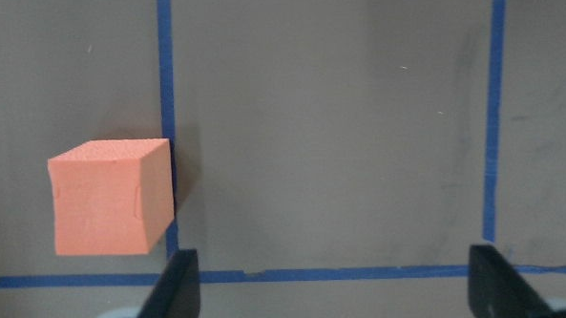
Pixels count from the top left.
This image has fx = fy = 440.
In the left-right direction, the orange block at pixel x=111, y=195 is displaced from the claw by 12.8 centimeters left.
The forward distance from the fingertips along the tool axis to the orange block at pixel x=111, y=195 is 11.1 centimeters.
